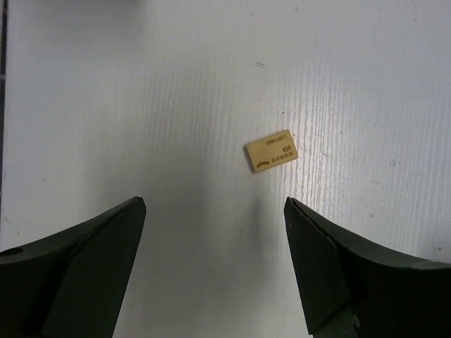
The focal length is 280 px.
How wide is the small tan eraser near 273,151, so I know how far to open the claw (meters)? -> 0.021 m.
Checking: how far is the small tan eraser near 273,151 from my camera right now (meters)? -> 0.193 m.
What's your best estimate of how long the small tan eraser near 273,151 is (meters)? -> 0.032 m.
